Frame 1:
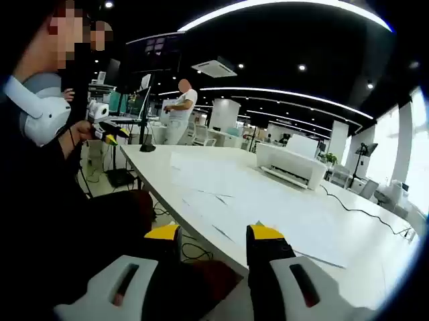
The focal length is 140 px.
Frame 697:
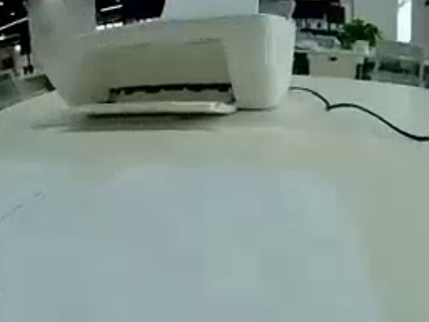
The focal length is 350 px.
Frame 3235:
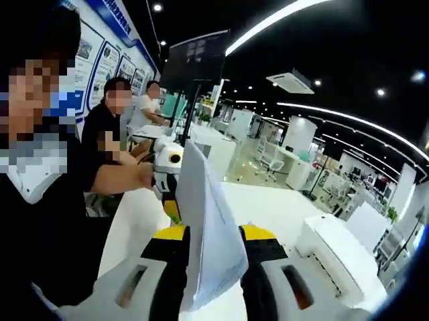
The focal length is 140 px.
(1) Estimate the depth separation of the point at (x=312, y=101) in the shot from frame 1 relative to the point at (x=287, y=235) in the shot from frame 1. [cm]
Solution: Looks like 360.4 centimetres.
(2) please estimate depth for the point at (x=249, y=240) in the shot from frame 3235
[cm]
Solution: It's 7.9 centimetres away.
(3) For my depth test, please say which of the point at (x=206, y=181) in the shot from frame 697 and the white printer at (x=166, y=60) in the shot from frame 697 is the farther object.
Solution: the white printer at (x=166, y=60) in the shot from frame 697
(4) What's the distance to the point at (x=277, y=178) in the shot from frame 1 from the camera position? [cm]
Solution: 68.4 centimetres from the camera.
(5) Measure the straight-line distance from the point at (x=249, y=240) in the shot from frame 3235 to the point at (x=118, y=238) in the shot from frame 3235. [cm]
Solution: About 37.9 centimetres.
